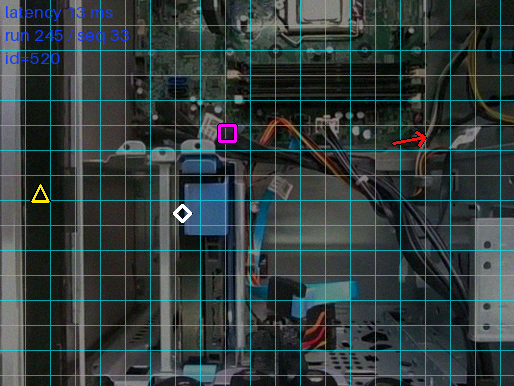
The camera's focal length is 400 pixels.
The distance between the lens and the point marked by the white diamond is 207 mm.
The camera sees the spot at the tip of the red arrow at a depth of 338 mm.
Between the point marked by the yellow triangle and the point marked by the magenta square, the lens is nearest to the point marked by the yellow triangle.
